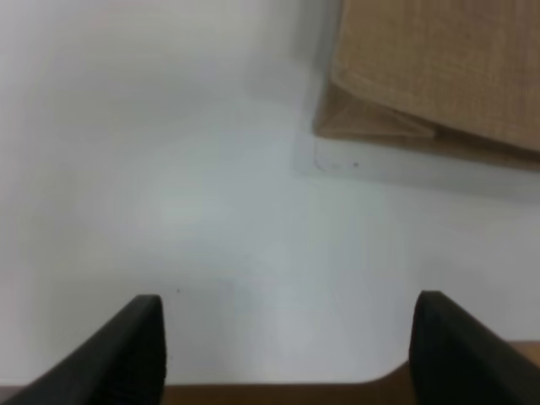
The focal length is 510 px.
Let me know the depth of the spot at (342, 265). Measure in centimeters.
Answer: 31.3
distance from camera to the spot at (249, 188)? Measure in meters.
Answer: 0.326
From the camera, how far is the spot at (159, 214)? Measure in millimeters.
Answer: 317
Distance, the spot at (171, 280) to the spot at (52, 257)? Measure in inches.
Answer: 2.8
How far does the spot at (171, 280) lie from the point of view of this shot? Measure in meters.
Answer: 0.304
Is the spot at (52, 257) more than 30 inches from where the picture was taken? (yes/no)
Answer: no
